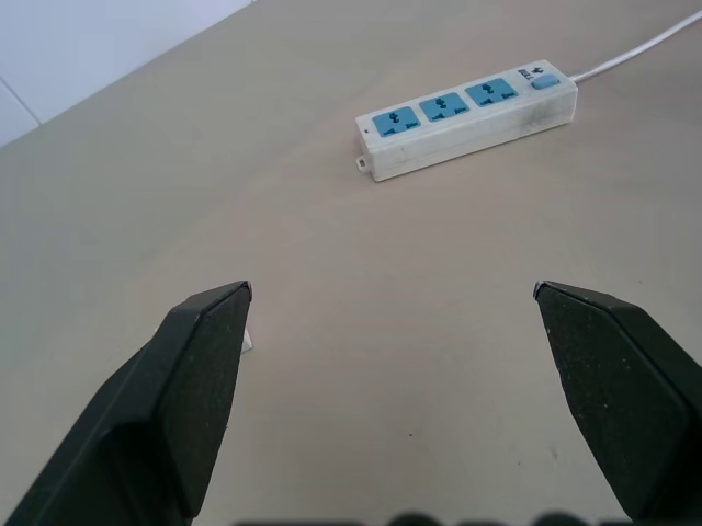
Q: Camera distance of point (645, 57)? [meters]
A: 0.384
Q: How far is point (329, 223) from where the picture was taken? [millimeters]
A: 333
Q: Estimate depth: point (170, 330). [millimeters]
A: 71
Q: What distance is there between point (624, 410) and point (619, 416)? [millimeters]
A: 2
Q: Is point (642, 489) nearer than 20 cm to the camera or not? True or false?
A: true
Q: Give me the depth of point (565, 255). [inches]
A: 10.7
